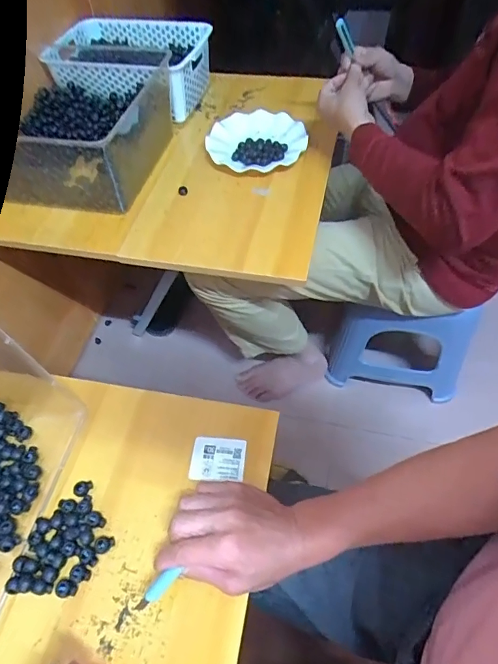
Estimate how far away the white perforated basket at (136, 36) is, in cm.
87.4
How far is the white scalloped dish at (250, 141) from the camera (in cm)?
79.0
